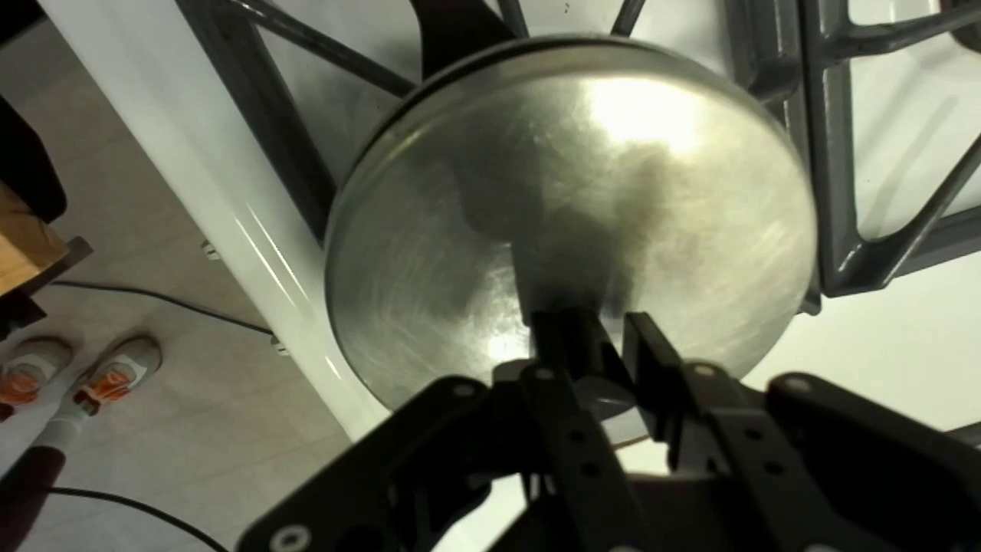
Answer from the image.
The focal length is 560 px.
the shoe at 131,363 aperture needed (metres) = 0.11
